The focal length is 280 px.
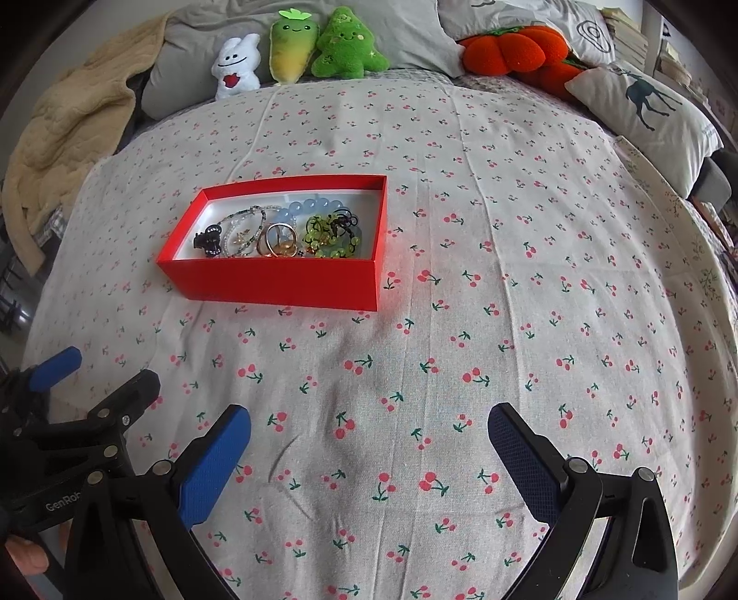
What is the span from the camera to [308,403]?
0.178 meters

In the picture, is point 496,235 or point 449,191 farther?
point 449,191

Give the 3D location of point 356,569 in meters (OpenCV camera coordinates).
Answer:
(-0.008, 0.141, 0.119)

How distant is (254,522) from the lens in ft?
0.441

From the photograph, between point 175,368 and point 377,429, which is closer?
point 377,429

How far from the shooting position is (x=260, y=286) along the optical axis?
0.634 feet

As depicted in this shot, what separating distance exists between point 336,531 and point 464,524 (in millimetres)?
75

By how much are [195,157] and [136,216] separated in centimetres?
13.2

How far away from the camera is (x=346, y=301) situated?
199mm

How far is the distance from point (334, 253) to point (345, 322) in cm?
5.1

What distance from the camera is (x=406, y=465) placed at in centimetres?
15.3

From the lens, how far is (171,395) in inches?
7.05

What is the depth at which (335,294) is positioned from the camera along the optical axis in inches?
7.57

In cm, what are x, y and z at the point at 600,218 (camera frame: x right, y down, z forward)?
(28.2, -13.1, 24.6)

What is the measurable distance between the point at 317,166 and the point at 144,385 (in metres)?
0.270

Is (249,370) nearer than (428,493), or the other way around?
(428,493)

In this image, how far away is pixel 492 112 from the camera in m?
0.329

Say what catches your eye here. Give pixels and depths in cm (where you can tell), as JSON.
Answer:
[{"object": "red box", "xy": [276, 277], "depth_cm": 18.1}, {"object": "bed", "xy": [461, 369], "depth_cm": 18.0}, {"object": "plush toys", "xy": [295, 46]}]
